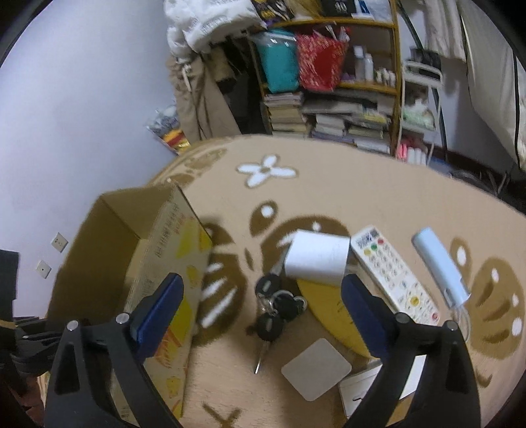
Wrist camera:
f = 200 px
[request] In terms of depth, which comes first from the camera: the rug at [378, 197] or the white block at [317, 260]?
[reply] The white block.
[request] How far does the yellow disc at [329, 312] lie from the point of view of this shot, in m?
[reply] 0.181 meters.
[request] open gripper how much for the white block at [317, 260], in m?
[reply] 0.062 meters.
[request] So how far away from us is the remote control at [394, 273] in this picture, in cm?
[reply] 17.6 centimeters.
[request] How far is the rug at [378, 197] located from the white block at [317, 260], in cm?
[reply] 15.5 centimeters.
